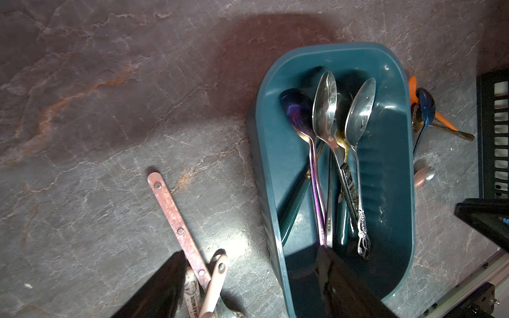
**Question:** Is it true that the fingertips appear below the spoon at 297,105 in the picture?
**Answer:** Yes

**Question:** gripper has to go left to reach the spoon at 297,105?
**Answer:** No

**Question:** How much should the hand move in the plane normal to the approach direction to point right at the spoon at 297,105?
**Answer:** 50 mm to the right and 47 mm up

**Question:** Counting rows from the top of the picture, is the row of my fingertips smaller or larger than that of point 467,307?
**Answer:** Smaller

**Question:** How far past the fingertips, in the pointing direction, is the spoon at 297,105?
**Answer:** 138 mm

